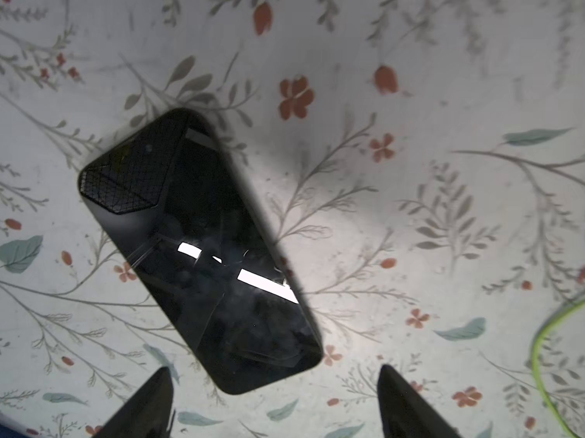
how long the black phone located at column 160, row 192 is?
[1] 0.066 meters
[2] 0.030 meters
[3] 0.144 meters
[3]
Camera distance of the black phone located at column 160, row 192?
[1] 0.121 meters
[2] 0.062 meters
[1]
